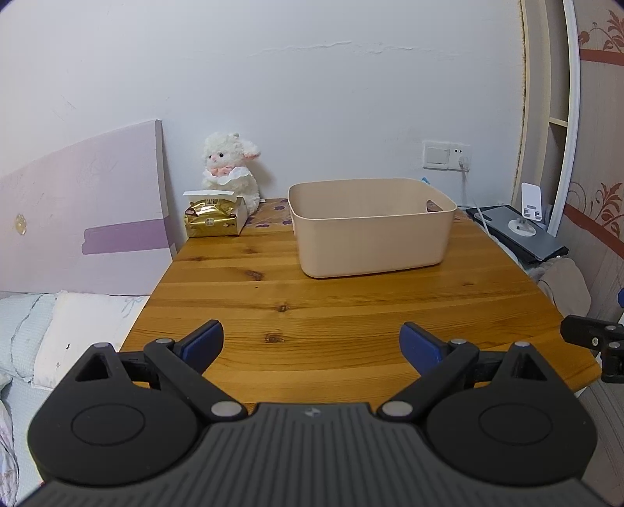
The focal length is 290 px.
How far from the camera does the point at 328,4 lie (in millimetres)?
583

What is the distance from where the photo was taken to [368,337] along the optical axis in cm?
38.9

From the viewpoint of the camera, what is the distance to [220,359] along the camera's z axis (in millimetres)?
359

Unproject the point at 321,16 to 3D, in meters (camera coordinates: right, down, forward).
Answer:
(0.020, -0.653, 0.605)

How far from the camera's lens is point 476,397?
0.06 m

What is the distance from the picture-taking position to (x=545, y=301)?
0.41 m

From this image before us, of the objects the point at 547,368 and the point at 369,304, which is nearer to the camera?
the point at 547,368

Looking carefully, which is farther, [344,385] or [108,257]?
[108,257]

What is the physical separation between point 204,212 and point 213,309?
0.30 m

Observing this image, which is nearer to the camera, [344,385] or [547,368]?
[547,368]

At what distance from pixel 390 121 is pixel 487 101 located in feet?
1.17

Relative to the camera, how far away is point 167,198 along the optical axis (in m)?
0.84

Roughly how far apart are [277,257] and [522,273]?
513 mm

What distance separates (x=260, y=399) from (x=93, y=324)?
78.1 cm

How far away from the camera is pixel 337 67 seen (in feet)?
2.26

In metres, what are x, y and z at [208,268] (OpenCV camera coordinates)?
(-0.211, 0.030, 0.553)

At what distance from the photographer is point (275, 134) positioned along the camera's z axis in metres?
0.78

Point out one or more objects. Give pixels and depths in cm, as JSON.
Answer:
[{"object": "beige plastic bin", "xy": [371, 230], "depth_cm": 45.0}, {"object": "gold tissue pack", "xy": [213, 220], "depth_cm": 64.8}, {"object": "pillow", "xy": [78, 332], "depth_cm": 69.0}, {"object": "wooden table", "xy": [312, 308], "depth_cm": 44.5}, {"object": "white plush lamb", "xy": [230, 172], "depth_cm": 70.8}]
